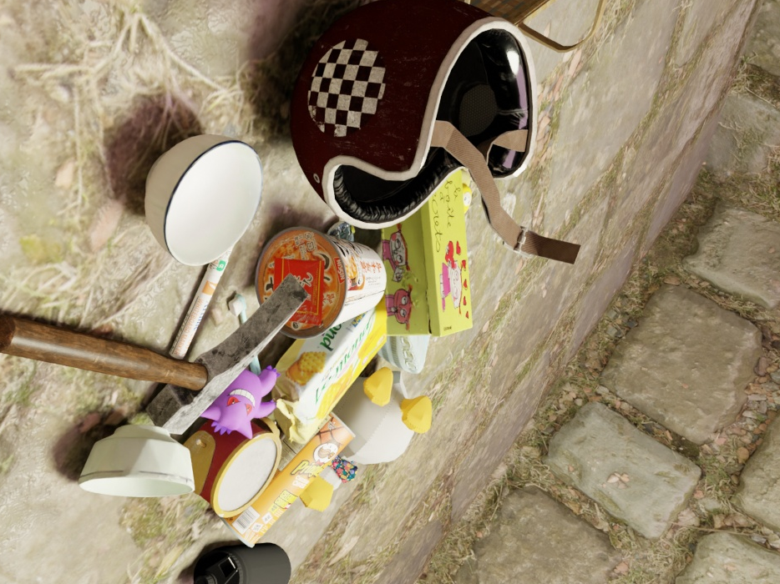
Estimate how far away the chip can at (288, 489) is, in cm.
110.8
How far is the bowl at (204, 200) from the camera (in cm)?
67.5
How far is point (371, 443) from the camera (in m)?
1.171
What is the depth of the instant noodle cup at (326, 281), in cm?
88.9
